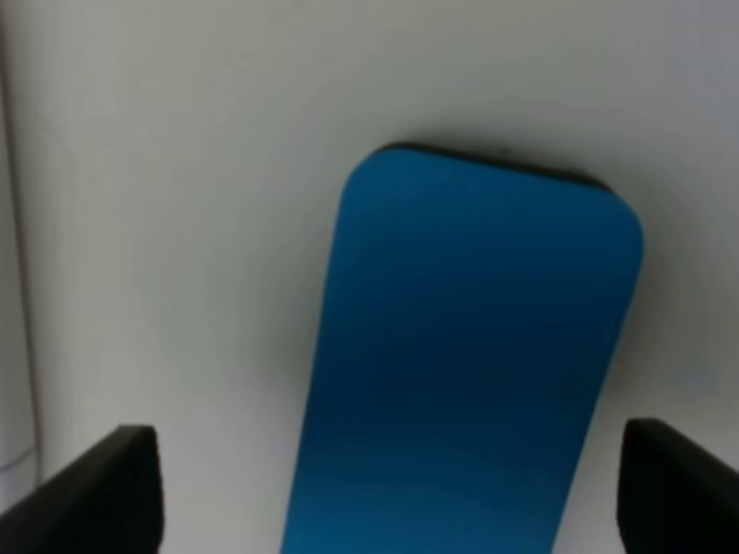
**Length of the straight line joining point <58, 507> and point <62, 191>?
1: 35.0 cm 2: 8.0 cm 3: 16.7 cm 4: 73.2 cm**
2

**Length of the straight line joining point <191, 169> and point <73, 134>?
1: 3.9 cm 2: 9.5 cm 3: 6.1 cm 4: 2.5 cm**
4

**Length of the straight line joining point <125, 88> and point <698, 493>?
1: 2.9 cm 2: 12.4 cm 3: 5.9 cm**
2

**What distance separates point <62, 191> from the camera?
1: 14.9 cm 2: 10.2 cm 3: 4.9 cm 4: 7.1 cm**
1

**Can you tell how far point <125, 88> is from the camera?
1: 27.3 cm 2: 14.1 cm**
2

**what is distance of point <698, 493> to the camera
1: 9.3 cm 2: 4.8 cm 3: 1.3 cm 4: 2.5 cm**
1

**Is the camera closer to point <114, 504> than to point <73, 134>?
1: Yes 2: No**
1

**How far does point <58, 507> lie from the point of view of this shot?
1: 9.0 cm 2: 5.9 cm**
1

